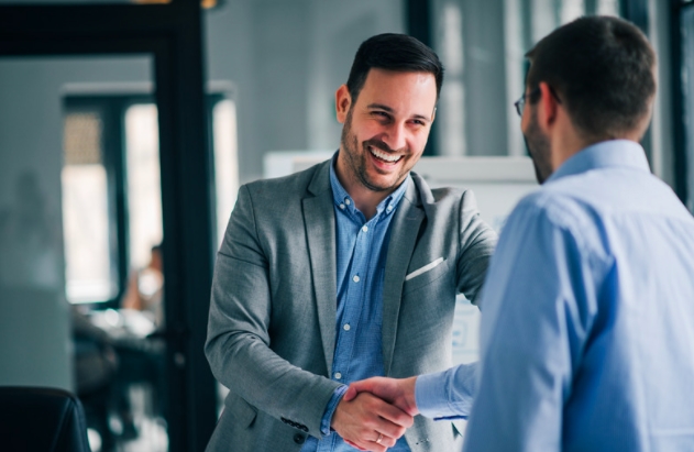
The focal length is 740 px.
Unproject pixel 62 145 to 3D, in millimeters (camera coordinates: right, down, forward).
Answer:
(-1157, -326, 2996)

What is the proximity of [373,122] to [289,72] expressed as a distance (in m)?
3.44

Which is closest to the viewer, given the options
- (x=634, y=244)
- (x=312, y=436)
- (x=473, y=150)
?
(x=634, y=244)

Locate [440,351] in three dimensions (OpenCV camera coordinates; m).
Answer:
(0.20, 0.27, 1.60)

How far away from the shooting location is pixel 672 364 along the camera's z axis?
2.97ft

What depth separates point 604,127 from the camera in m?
0.98

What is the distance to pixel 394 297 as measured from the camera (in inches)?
61.3

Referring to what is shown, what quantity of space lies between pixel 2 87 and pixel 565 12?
2455 mm

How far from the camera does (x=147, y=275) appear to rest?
3.19m

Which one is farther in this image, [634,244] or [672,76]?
[672,76]

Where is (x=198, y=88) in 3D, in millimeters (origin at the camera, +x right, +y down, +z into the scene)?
(-610, -565, 3029)

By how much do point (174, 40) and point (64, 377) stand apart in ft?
4.79

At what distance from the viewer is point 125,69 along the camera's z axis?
9.75ft

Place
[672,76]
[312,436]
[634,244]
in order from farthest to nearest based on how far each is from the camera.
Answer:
[672,76]
[312,436]
[634,244]

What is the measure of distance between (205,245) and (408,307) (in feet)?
5.45

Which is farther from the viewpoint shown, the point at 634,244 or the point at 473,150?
the point at 473,150

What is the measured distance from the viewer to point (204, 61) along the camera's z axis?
303cm

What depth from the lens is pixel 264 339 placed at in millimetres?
1550

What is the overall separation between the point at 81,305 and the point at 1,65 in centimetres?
103

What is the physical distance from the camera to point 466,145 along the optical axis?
3.74m

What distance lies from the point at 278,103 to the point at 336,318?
11.9 feet

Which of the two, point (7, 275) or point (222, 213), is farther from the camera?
point (222, 213)

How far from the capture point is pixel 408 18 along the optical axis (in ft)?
12.1
